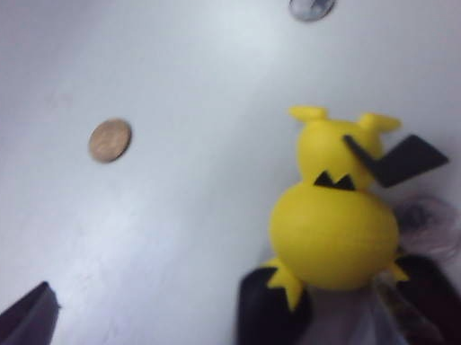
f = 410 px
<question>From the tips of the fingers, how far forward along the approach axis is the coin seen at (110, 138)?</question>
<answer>8.5 cm</answer>
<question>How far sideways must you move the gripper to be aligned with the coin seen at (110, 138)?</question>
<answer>left: 5.3 cm</answer>
